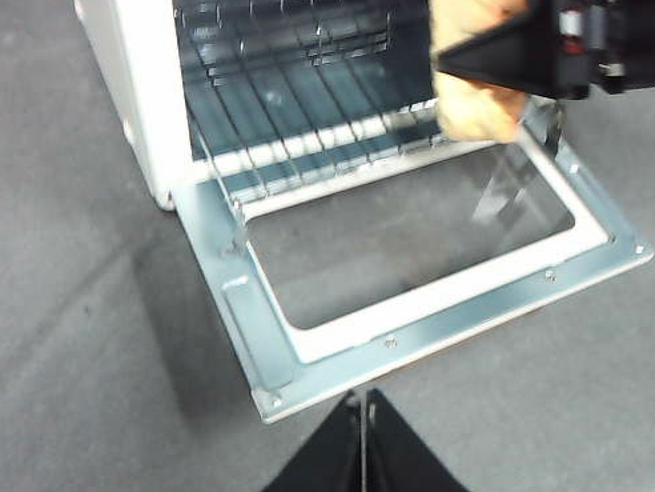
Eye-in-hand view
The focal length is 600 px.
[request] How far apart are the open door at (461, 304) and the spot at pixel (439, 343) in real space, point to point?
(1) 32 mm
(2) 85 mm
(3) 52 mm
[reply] 1
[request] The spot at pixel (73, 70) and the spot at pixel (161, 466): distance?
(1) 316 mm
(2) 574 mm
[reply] 1
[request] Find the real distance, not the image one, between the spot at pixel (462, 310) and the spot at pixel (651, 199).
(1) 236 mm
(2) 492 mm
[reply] 1
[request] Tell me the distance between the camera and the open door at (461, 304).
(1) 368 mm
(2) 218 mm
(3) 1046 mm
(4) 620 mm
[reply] 1
